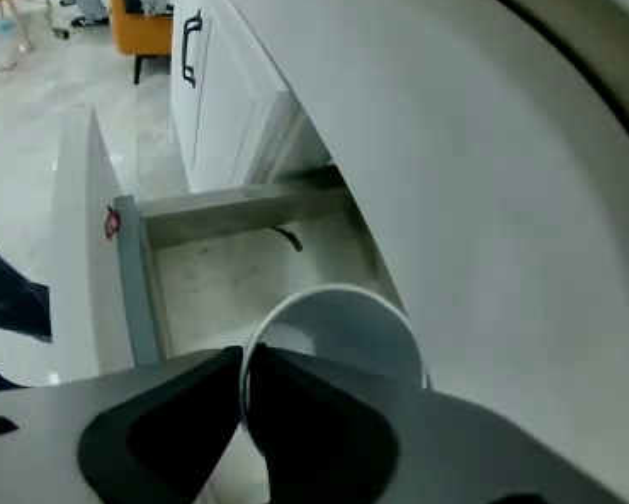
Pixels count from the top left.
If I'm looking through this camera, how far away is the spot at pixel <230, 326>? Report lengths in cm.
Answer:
approximately 20.1 cm
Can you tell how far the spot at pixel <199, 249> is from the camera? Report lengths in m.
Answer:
approximately 0.208 m
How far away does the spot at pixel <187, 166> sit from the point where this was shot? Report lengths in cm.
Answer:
approximately 57.9 cm
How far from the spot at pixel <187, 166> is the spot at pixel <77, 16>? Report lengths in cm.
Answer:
approximately 168.1 cm
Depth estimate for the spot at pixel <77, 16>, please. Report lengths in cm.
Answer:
approximately 73.6 cm
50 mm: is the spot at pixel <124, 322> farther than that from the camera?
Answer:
yes
